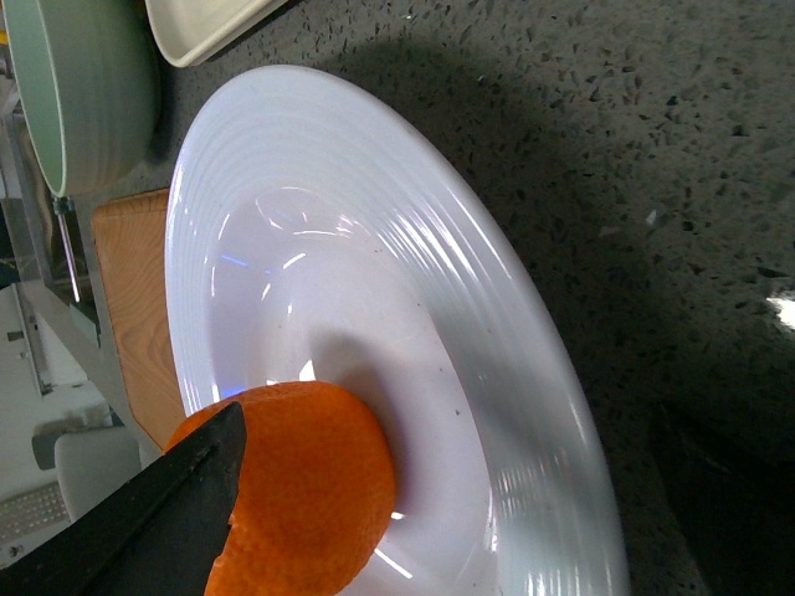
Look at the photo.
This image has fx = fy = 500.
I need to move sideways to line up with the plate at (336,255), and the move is 2.8 cm left.
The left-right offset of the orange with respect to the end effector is 3.1 cm left.
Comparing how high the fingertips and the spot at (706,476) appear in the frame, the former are higher.
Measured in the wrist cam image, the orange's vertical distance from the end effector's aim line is 4.3 cm down.
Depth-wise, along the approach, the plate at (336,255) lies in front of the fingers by 7.3 cm.
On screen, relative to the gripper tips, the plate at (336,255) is higher.
